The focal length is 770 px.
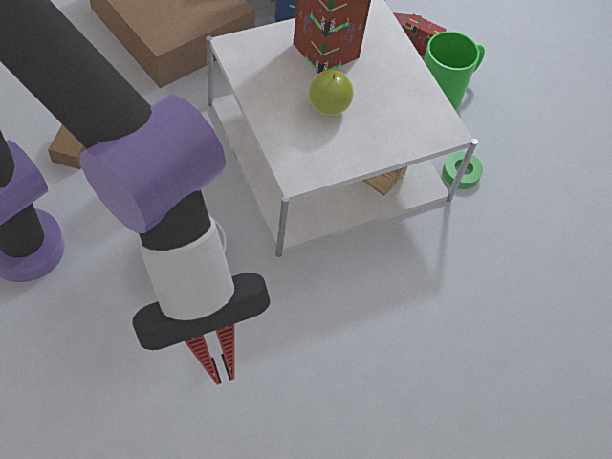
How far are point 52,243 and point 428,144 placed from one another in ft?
1.87

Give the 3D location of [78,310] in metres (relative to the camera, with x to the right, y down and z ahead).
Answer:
(-0.328, 0.117, 1.114)

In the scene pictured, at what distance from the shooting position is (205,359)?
774 mm

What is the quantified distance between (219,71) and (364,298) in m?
0.50

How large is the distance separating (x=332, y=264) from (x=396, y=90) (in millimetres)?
284

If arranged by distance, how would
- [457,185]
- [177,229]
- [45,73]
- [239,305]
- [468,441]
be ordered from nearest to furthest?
[45,73]
[177,229]
[239,305]
[468,441]
[457,185]

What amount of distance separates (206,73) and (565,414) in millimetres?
815

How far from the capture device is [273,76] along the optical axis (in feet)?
3.83

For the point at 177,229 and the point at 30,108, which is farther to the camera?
the point at 30,108

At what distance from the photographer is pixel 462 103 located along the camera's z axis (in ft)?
4.54

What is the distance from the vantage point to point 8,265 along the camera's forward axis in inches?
43.41

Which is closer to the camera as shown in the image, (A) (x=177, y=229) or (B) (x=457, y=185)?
(A) (x=177, y=229)

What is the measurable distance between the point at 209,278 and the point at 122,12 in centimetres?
77.3

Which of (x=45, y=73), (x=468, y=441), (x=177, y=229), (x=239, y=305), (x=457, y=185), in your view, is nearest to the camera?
(x=45, y=73)

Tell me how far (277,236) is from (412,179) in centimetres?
27.0

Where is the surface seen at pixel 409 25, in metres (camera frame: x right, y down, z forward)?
(0.183, -0.361, 1.362)

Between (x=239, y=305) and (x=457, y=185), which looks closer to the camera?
(x=239, y=305)

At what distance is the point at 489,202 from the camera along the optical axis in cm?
127.7

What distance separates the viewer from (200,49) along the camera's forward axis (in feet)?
4.37

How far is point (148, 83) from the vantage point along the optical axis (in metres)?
1.34

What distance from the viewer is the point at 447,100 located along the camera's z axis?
3.854 ft

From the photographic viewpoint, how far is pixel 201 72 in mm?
1368

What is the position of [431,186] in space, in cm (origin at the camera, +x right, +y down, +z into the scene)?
(20.7, -7.0, 126.7)
